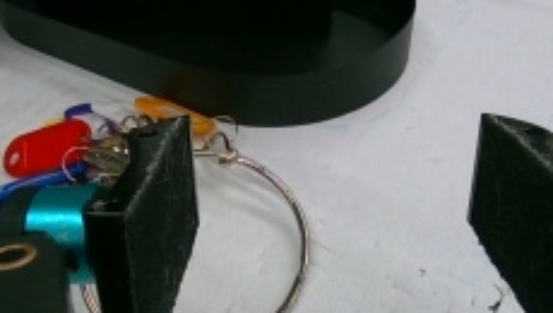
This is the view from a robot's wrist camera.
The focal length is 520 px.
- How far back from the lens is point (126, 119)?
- 0.254 metres
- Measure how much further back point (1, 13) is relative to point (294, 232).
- 0.122 metres
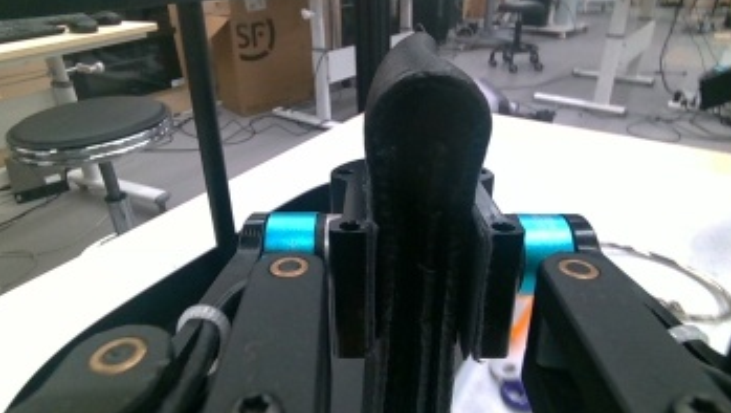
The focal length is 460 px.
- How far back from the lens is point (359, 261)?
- 0.081 metres
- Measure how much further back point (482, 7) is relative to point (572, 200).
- 3.638 metres
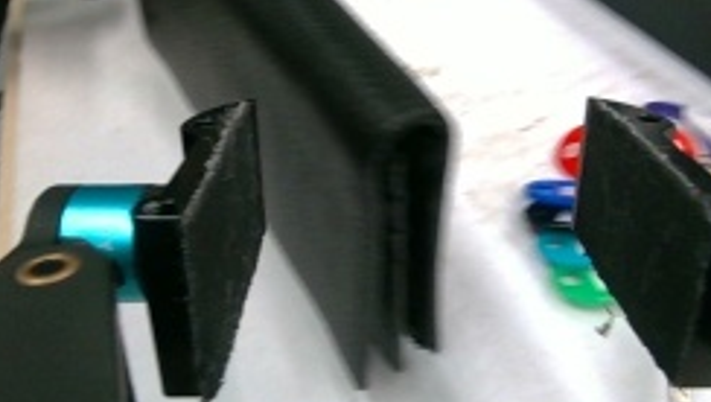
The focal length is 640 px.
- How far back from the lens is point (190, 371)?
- 0.080 metres
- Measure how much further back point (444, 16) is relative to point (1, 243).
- 0.070 metres
